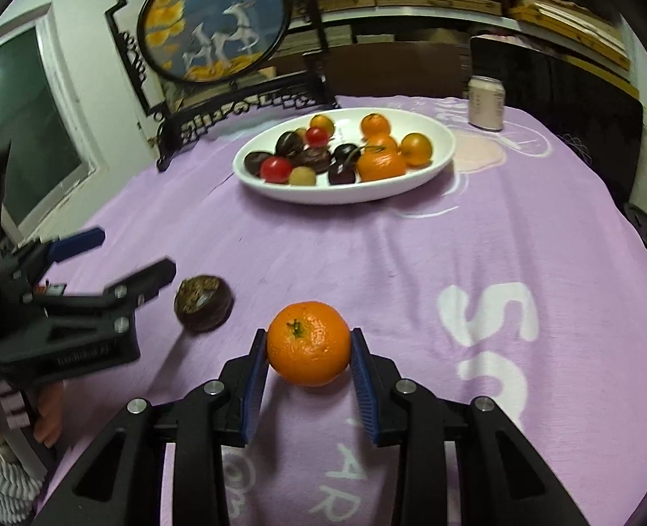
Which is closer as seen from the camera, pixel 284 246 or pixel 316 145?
pixel 284 246

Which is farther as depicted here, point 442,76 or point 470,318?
point 442,76

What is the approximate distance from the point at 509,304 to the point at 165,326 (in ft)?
0.793

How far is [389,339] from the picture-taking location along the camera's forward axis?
0.473 feet

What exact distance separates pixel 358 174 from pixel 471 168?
5.48 inches

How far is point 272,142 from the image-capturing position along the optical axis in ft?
1.132

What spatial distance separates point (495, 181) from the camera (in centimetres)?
23.2

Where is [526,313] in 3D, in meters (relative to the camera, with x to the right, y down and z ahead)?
(0.126, 0.030, 0.129)

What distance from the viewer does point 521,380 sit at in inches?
4.08

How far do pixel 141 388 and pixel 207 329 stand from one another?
0.067m

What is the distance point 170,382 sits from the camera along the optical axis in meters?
0.142

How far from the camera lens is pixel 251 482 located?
0.315ft

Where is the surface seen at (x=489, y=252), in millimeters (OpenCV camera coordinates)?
(122, -8, 171)

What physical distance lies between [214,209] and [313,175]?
0.391 feet

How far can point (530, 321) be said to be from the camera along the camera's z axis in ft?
0.409

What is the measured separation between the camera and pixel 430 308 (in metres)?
0.153

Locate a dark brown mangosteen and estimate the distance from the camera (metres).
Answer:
[202,303], 0.157 metres

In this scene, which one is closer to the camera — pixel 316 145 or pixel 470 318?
pixel 470 318

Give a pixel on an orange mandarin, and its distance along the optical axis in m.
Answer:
(309, 343), 0.102 m
